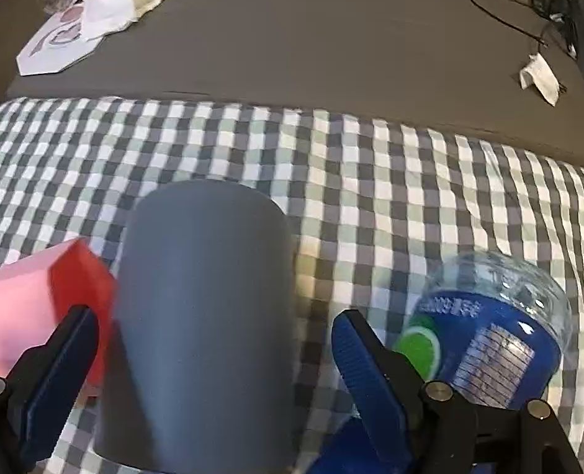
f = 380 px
[request] Estimate the camera's range to the spot at pixel (202, 337). Give it in mm. Return JSON.
[reply] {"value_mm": 105}
[request] Estimate the camera's range to the spot at pixel (220, 93). Give it in mm. Return JSON.
[reply] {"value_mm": 530}
[request] Estimate the camera's range to the spot at pixel (512, 117). Give it in mm. Return JSON.
[reply] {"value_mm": 508}
[request] Estimate the camera's range to the spot at pixel (239, 180). Give it in mm. Return JSON.
[reply] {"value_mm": 207}
[request] Estimate the camera's range to the spot at pixel (504, 376). Give it in mm. Return JSON.
[reply] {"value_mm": 104}
[request] Estimate the camera's range to the spot at pixel (103, 435). Give it in mm. Return JSON.
[reply] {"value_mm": 95}
[request] distance from camera to the spot at pixel (327, 25) in mm? Return JSON.
[reply] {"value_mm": 590}
[request] Let me check the distance from the spot at pixel (504, 376) to the spot at pixel (512, 117). Give it in mm. Return JSON.
[reply] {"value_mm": 542}
